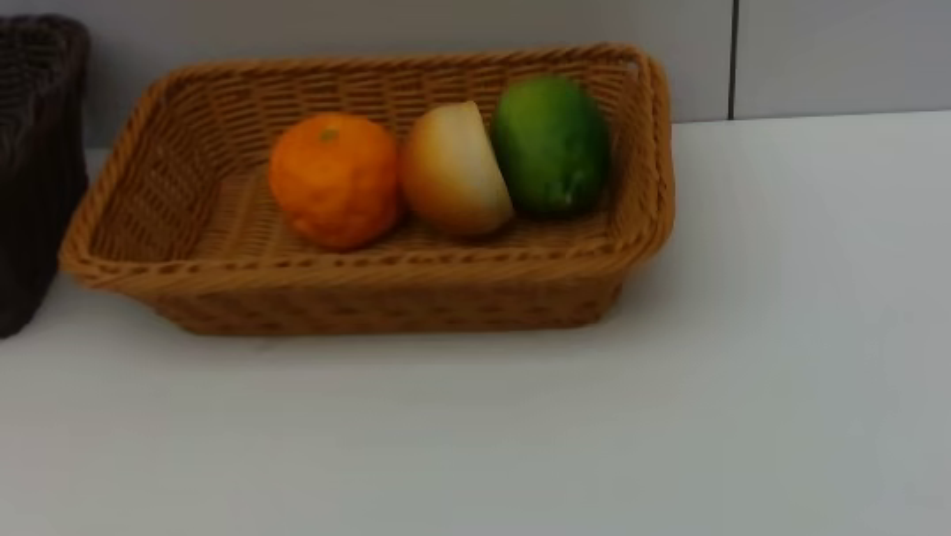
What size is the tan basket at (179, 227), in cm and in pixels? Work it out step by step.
Physical size ~ 27.7 cm
Opposite edges: (77, 210), (672, 181)
Apparent size = sqrt((672 - 77)**2 + (210 - 181)**2) = 596 px
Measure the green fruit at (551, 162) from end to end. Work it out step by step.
Physical size ~ 7.0 cm
Opposite edges: (551, 76), (551, 214)
Apparent size = 214 - 76 = 138 px
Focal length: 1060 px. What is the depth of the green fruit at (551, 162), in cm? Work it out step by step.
Depth = focal length * physical size / apparent size = 1060 * 7.0 / 138 = 53.8 cm
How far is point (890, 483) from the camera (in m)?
0.435
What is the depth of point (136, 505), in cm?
45.8
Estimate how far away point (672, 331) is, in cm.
50.7
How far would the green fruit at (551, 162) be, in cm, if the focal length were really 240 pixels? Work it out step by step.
Depth = focal length * physical size / apparent size = 240 * 7.0 / 138 = 12.2 cm
